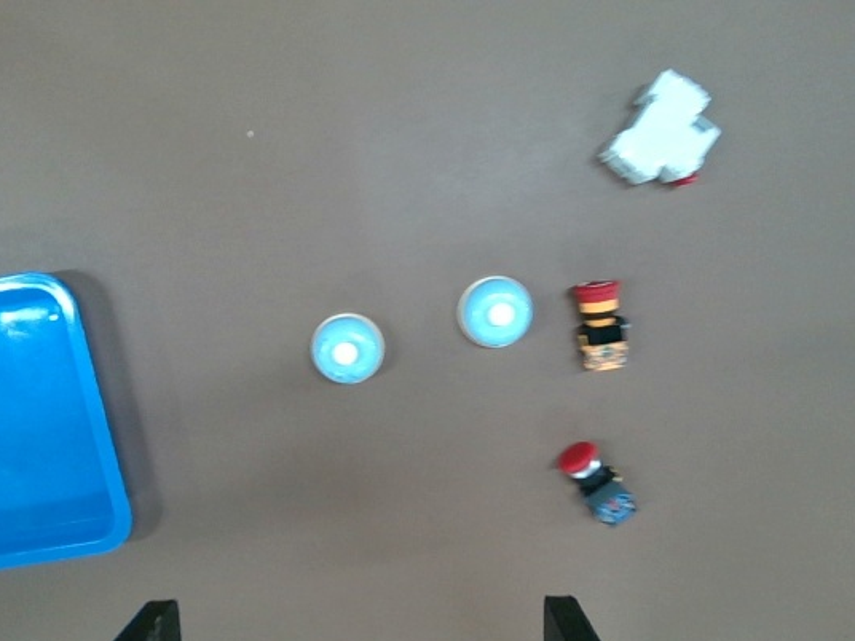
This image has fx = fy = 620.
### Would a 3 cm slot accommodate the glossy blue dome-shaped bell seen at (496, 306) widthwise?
No

